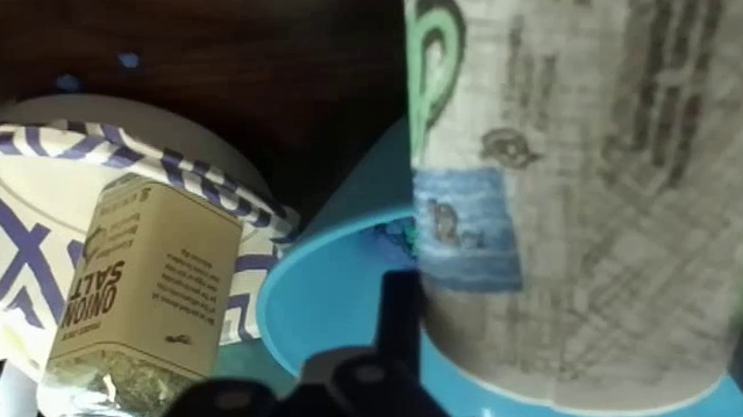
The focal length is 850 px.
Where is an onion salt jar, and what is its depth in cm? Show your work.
Pixel: (148, 284)
Endpoints: (61, 318), (213, 365)
Size in the image = sqrt((213 - 61)^2 + (365 - 318)^2) = 159 px
Actual size ≈ 5.2 cm
Distance from the camera = focal length * actual size / size in the image = 850 * 5.2 / 159 = 27.8 cm
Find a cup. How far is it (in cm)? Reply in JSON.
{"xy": [607, 132], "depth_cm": 11.1}
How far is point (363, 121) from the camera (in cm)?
28.0
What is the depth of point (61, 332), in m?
0.28
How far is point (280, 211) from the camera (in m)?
0.27
